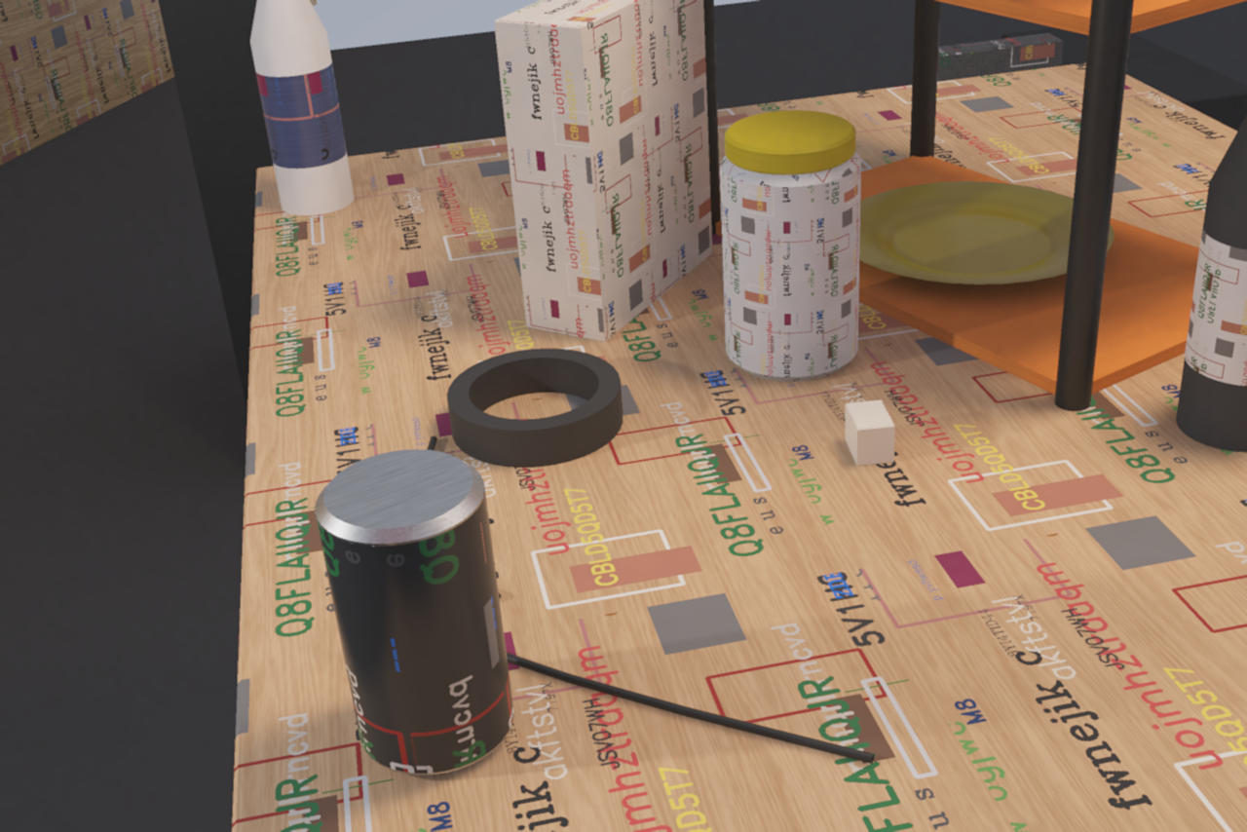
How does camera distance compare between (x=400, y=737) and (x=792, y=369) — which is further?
(x=792, y=369)

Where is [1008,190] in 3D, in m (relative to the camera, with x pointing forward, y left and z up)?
(1.068, -0.285, 0.167)

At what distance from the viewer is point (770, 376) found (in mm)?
872

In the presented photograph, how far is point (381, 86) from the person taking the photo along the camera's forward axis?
4.74 metres

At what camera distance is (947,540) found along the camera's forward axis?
0.72m

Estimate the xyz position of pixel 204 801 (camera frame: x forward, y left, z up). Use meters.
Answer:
(1.862, 0.541, -0.497)

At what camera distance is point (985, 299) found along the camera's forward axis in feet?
3.08

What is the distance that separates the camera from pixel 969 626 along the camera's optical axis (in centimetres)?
65.7

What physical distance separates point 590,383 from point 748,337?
0.324 feet

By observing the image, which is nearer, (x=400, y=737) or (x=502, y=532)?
(x=400, y=737)

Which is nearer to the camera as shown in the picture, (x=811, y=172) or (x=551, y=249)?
(x=811, y=172)

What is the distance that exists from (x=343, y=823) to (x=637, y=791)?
118 mm

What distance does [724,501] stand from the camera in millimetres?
763

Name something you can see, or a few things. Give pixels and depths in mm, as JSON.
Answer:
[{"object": "plate", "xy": [967, 232], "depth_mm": 1027}, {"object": "box", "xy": [605, 156], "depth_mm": 892}]

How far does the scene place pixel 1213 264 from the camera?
2.429ft

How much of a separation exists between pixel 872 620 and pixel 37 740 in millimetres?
1648

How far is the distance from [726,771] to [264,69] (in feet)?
2.47

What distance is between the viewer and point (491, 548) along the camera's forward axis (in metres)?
0.57
